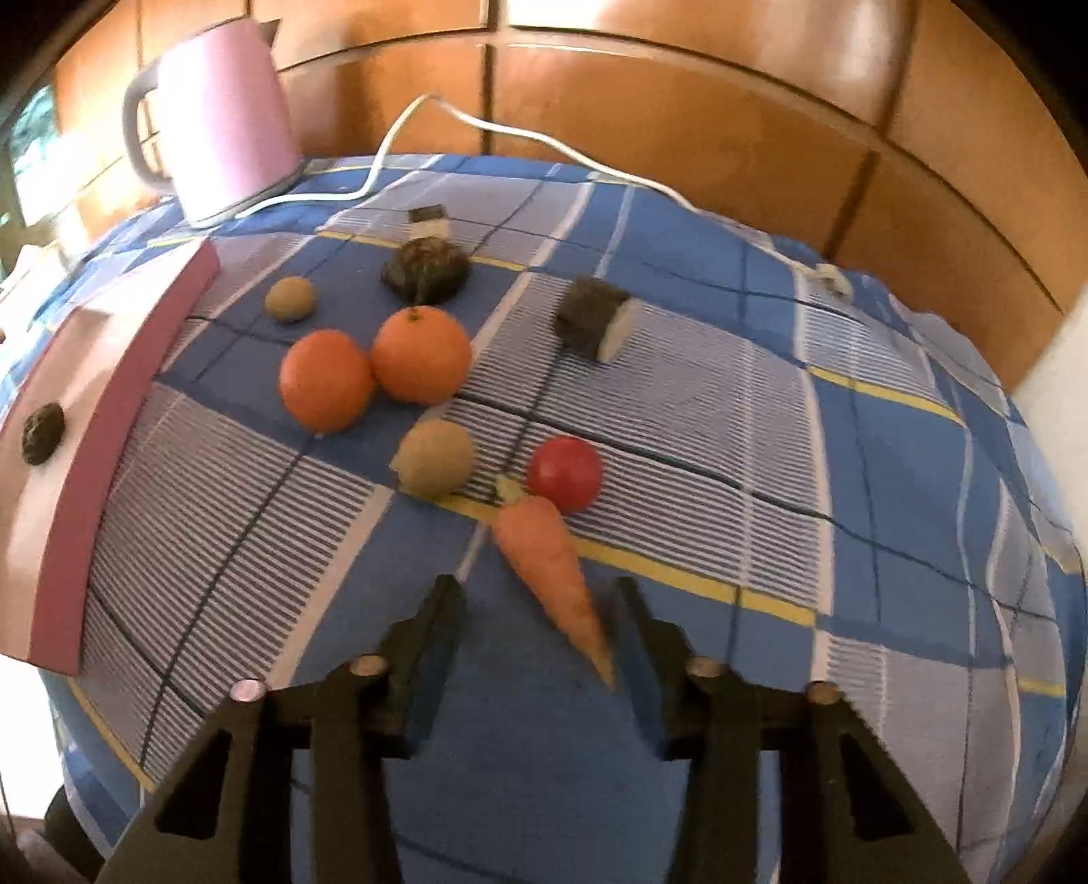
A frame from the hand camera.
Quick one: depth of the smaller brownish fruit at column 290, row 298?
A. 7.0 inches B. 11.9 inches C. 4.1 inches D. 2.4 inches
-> A
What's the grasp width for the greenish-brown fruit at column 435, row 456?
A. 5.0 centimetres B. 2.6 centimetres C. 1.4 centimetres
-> B
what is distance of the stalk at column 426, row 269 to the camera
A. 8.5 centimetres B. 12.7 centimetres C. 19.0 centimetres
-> C
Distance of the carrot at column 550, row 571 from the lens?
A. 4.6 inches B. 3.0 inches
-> A
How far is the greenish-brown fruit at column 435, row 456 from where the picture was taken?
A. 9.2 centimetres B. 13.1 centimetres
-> B
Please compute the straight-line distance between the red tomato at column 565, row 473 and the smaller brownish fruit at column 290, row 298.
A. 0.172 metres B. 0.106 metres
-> A
